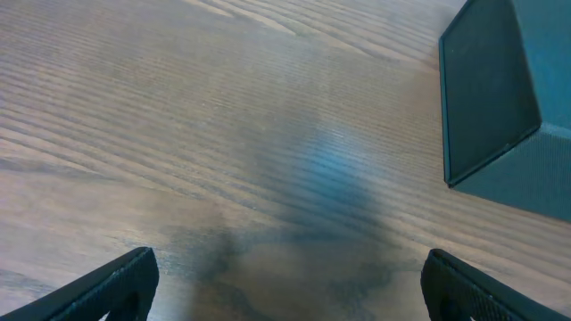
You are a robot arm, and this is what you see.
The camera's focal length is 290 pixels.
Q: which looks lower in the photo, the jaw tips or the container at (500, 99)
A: In the photo, the jaw tips appear lower than the container at (500, 99).
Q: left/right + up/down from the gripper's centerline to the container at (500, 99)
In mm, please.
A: Shift it 140 millimeters to the right and 26 millimeters up.
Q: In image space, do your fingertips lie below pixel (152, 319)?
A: No.
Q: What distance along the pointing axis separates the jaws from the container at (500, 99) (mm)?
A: 117 millimeters along the approach axis.
